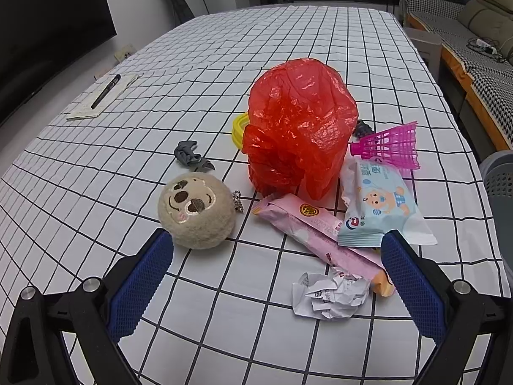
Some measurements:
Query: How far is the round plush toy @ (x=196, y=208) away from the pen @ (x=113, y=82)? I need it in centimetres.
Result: Around 52.0 centimetres
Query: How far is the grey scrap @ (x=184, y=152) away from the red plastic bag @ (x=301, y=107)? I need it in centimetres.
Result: Around 16.4 centimetres
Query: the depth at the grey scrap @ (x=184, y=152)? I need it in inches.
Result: Around 11.3 inches
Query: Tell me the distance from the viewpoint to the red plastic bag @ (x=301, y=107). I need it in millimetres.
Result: Around 188 millimetres
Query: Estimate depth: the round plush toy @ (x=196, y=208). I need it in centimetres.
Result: Around 19.1 centimetres
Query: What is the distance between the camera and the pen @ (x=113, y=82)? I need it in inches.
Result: Around 20.5 inches
